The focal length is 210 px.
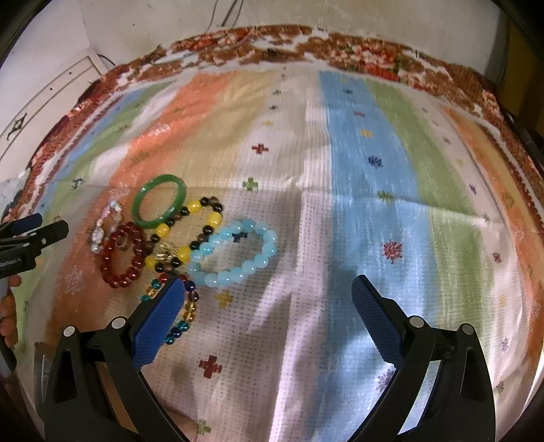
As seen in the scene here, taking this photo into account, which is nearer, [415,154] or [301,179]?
[301,179]

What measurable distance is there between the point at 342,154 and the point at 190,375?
27.2 centimetres

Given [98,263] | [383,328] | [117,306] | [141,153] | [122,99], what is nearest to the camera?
[383,328]

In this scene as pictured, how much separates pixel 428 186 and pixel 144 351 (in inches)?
12.01

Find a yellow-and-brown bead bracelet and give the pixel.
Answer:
[190, 234]

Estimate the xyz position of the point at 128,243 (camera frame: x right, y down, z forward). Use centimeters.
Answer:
(-15.6, 2.3, 18.9)

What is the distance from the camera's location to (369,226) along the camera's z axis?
0.183m

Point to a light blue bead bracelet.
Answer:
(235, 253)

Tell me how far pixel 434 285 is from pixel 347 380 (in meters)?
0.119

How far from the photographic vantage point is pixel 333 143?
0.790 ft

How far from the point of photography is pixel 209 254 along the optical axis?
0.582ft

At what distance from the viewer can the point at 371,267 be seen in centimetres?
16.3

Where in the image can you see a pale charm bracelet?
(103, 226)

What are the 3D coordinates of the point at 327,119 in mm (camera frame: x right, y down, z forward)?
(82, -151, 273)

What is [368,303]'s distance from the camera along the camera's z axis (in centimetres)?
8.9

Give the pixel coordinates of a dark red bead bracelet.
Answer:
(122, 254)

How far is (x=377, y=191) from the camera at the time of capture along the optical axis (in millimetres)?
202

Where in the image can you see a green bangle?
[159, 201]

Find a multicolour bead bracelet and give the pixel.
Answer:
(191, 306)

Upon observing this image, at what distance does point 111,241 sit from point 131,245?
35 mm

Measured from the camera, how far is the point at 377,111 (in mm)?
300

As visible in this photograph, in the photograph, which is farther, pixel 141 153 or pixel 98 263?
pixel 141 153

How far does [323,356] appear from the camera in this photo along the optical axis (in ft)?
0.419
